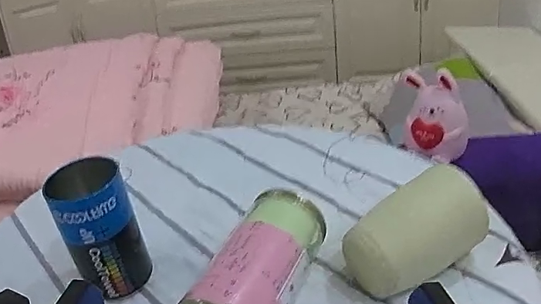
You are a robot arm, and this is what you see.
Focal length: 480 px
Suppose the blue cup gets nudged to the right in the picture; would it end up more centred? yes
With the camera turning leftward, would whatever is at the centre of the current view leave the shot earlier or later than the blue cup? earlier
